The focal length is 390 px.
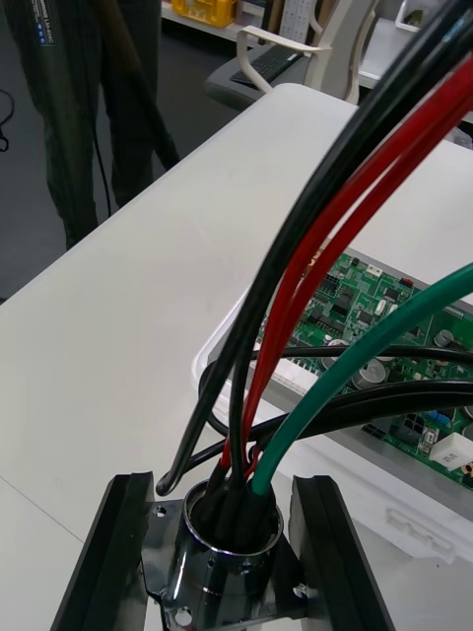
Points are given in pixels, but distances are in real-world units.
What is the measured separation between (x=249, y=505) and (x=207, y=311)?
383mm

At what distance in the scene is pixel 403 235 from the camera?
1.906 feet

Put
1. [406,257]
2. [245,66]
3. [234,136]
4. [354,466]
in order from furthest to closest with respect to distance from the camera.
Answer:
[245,66], [234,136], [406,257], [354,466]

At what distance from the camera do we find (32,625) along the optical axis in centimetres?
27.7

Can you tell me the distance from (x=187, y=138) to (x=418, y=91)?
6.970 ft

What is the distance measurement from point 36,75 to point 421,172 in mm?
652

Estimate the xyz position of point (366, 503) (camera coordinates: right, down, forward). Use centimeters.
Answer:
(9.8, 14.0, 28.3)

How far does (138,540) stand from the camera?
7.9 cm

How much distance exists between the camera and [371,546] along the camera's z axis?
0.329 metres

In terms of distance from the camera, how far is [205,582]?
8.8 centimetres

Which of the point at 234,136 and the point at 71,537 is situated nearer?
the point at 71,537

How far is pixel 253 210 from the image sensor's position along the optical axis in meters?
0.585

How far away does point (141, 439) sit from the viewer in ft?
1.197

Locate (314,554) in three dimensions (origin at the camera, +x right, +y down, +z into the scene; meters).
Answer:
(0.016, 0.048, 0.077)

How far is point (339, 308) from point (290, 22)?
2.584m

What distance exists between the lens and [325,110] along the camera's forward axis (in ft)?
2.670

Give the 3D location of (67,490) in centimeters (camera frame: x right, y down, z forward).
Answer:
(-14.3, 15.3, 33.2)

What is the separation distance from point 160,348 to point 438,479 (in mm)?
292

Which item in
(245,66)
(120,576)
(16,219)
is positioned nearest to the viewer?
(120,576)

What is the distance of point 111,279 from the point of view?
1.576ft

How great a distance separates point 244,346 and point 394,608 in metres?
0.347

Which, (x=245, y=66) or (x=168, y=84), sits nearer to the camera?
(x=245, y=66)

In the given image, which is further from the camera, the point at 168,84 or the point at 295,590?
the point at 168,84
